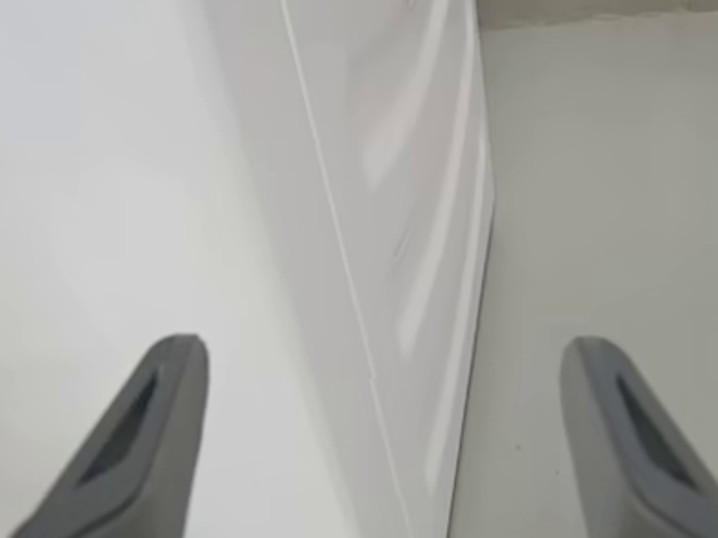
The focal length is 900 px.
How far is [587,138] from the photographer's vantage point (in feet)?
2.394

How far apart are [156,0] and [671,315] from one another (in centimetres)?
47.1

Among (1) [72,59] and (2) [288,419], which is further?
(2) [288,419]

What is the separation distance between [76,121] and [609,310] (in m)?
0.451

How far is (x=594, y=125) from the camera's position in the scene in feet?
2.426

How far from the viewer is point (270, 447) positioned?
276mm

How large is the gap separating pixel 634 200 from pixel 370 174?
0.401 meters

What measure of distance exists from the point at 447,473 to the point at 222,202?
0.980 ft

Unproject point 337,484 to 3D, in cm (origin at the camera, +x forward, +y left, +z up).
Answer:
(28.7, 0.8, -6.8)

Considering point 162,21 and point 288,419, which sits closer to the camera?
point 162,21

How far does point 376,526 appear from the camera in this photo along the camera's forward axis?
323 millimetres

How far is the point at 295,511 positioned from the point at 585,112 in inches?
21.63

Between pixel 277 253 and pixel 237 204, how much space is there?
2.0 cm

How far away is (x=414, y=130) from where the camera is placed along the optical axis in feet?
1.270

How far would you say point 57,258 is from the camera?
0.780ft

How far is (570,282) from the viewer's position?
61.2cm

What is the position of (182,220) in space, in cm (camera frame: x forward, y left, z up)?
(22.1, 4.5, 1.2)

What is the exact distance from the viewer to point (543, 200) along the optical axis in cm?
68.2

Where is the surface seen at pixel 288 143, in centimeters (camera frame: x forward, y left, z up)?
(23.3, 2.0, 3.3)

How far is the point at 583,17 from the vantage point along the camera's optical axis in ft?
2.835
